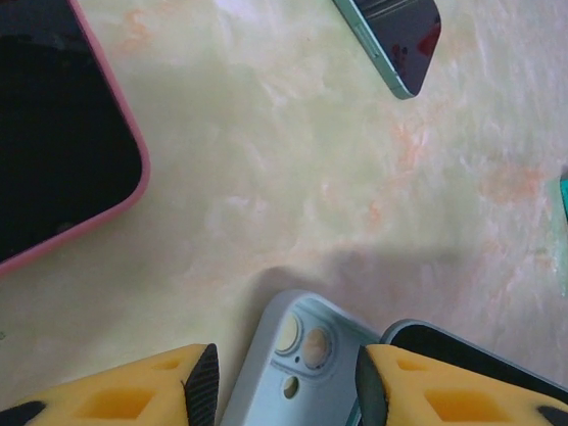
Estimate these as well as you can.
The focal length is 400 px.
Question: How far from the point at (208, 295) is the point at (338, 258)?
A) 0.8 centimetres
B) 1.5 centimetres
C) 3.1 centimetres
D) 6.3 centimetres
Answer: D)

Question: How far from the point at (502, 11) is the point at (273, 315)?
A) 16.4 centimetres
B) 23.6 centimetres
C) 48.5 centimetres
D) 33.8 centimetres
Answer: D)

Question: How far from the point at (300, 301) is the point at (474, 316)?
A) 2.5 centimetres
B) 4.6 centimetres
C) 16.2 centimetres
D) 8.6 centimetres
Answer: C)

Question: What's the distance to the point at (300, 301) from the camera position?
A) 26.1 centimetres
B) 14.3 centimetres
Answer: B)

Question: What is the depth separation between the point at (208, 295) and the point at (474, 316), the farther of the two?
A) 8.5 centimetres
B) 5.6 centimetres
C) 3.7 centimetres
D) 12.8 centimetres
Answer: D)

